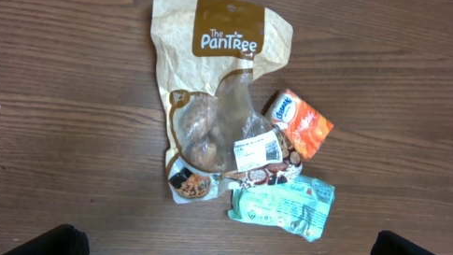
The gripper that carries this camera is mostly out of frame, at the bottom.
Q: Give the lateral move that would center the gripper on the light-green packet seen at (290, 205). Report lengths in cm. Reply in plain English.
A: It comes to 7.4 centimetres to the right.
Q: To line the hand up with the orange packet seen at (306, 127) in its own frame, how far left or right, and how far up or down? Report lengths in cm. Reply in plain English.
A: The sideways and vertical offset from the gripper's axis to the orange packet seen at (306, 127) is 9.3 centimetres to the right and 7.3 centimetres down.
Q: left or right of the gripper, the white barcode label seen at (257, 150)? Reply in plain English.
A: The answer is right.
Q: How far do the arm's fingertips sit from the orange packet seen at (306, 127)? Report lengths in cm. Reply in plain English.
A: The fingertips are 27.6 centimetres from the orange packet seen at (306, 127).
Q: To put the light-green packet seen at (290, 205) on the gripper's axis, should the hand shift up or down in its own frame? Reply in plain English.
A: To aim directly at the light-green packet seen at (290, 205), the end effector must shift, in its own frame, down.
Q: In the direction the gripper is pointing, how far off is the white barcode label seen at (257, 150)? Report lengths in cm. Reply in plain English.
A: The white barcode label seen at (257, 150) is 20.0 centimetres ahead.
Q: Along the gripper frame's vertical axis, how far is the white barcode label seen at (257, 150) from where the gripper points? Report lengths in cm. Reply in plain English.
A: In the end effector's frame, the vertical correction needed to align with the white barcode label seen at (257, 150) is 7.6 centimetres down.
